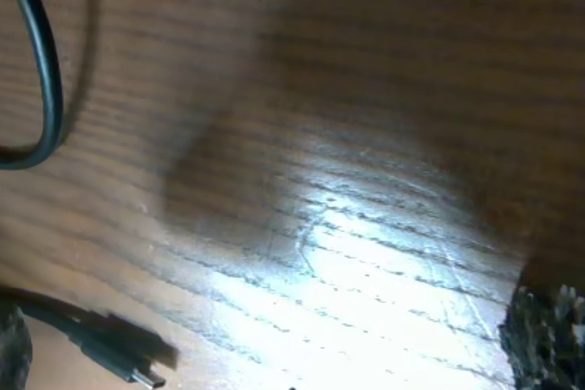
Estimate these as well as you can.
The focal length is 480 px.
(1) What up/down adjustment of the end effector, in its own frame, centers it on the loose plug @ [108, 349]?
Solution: 3.4 centimeters down.
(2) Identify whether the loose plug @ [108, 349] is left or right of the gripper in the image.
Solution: Left.
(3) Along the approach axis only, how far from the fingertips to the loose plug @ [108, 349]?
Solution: 3.4 centimeters.
